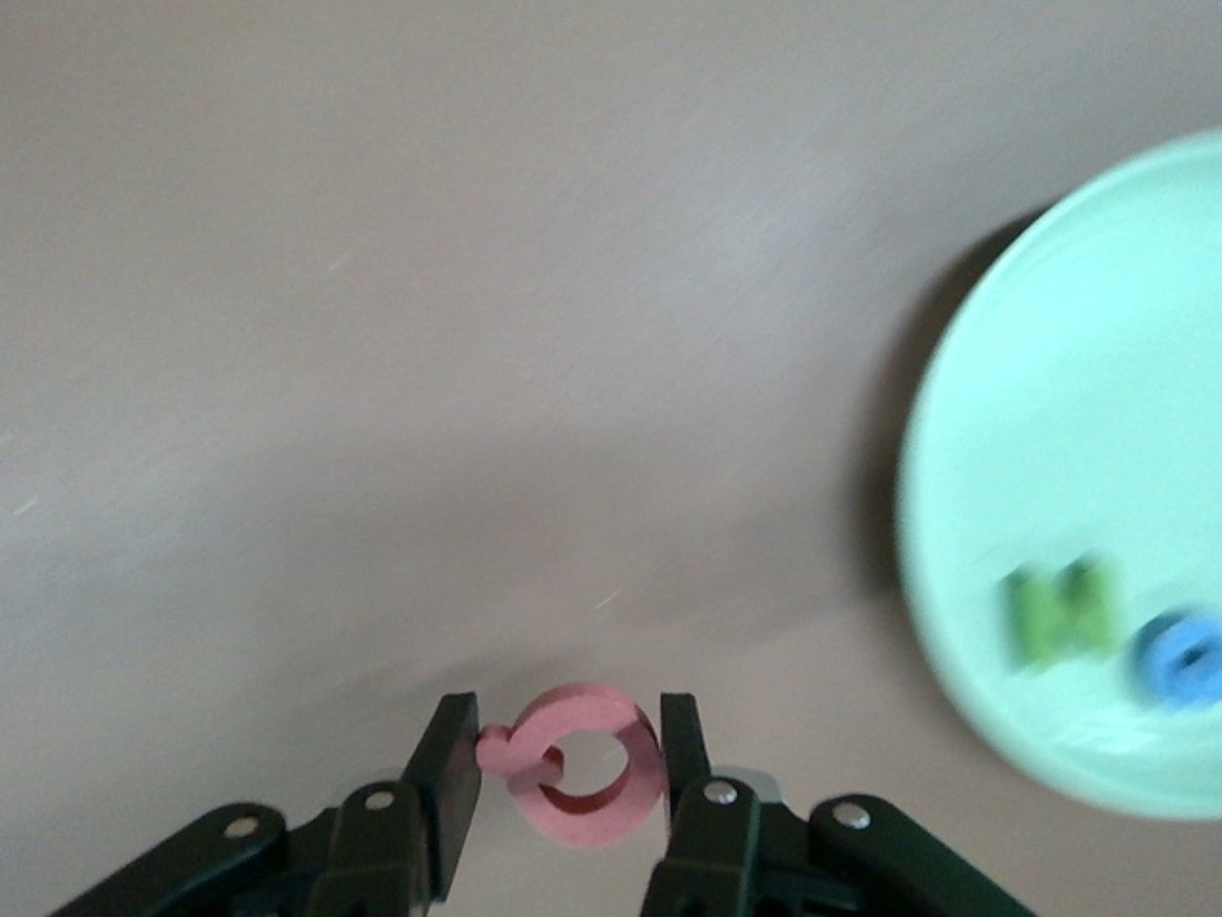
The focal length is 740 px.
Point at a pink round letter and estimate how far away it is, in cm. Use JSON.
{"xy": [579, 824], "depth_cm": 15.3}
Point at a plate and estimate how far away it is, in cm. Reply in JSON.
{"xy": [1072, 438], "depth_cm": 23.0}
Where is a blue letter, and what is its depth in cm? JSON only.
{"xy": [1188, 658], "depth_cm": 23.8}
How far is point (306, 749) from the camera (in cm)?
22.9
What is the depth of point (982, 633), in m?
0.226
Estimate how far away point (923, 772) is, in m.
0.242
